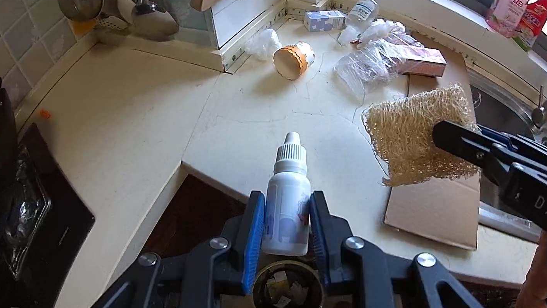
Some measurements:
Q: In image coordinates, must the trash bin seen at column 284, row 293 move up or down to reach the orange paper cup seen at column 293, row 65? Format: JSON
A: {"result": "up"}
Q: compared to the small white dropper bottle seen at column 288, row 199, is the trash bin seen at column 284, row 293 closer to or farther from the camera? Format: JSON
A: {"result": "farther"}
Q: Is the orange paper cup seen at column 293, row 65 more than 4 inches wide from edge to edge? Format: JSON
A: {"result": false}
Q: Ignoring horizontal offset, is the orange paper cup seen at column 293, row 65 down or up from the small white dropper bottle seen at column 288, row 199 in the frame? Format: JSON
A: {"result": "up"}
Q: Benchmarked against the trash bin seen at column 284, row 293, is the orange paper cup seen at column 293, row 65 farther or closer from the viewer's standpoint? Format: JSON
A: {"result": "closer"}
